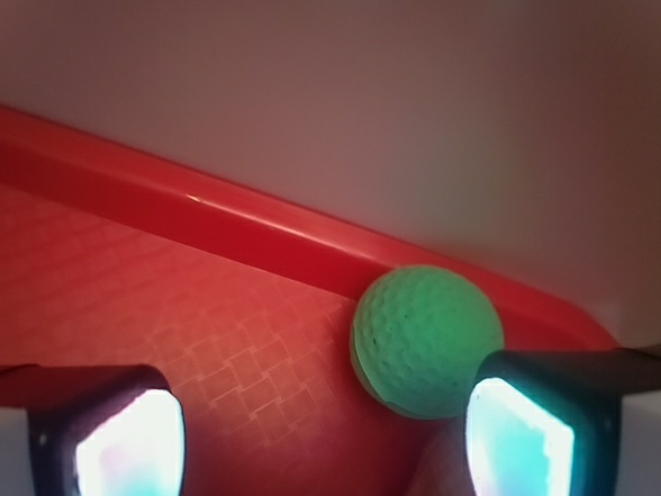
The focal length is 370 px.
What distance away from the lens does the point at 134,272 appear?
0.107 metres

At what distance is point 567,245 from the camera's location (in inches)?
4.26

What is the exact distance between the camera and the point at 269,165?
107 mm

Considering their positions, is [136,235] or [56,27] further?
[136,235]

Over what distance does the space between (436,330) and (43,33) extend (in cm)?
12.2

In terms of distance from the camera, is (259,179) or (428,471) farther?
(259,179)

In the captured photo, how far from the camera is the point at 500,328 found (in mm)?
94

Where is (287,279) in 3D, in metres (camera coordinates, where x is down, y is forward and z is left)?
(0.010, 0.119, 0.014)

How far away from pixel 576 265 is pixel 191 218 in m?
0.119

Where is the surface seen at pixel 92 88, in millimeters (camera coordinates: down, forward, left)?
(-44, 95, 65)

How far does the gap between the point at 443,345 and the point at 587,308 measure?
0.077m

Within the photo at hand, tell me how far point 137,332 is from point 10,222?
0.054m

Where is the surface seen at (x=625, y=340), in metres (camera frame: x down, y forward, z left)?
(0.035, 0.136, -0.112)

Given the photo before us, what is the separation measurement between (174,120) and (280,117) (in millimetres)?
31

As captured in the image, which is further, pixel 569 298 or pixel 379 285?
pixel 569 298

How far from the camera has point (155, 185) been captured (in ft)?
0.352

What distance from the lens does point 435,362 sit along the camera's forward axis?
0.084 meters

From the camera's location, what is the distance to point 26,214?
4.12 inches

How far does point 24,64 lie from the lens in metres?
0.091

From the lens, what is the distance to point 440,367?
84mm

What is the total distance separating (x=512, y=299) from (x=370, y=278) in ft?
0.156
